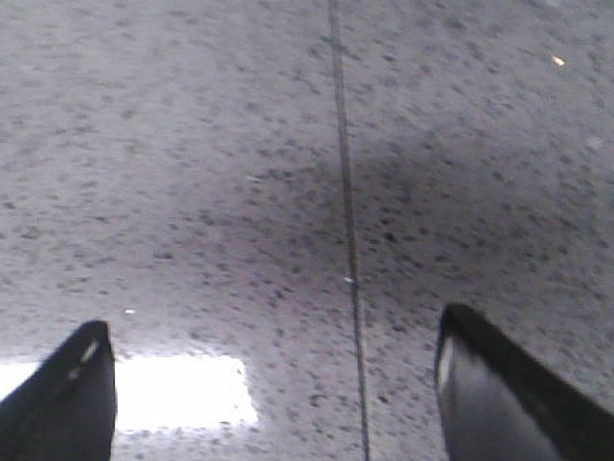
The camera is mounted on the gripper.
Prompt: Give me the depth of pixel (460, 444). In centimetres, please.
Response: 11

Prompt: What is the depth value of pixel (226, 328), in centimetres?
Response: 24

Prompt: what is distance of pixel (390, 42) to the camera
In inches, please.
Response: 10

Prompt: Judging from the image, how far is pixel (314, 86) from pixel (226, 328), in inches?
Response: 4

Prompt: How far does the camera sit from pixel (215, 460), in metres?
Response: 0.24

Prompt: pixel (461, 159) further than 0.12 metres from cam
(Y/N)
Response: Y

